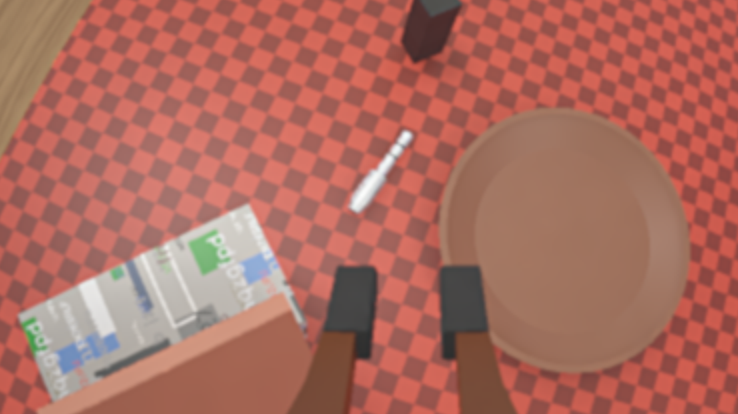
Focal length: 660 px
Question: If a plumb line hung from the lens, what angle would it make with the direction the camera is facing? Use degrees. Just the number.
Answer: 16

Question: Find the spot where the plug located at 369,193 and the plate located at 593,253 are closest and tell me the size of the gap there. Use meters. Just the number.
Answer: 0.028

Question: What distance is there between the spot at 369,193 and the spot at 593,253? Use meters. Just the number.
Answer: 0.129

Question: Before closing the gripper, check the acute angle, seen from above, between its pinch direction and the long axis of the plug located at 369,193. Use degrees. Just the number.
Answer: 57

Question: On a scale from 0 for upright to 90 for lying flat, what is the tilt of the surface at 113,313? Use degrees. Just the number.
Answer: 90

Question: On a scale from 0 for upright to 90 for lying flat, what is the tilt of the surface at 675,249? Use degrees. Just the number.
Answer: 60

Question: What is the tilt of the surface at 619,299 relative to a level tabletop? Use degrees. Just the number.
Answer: 1

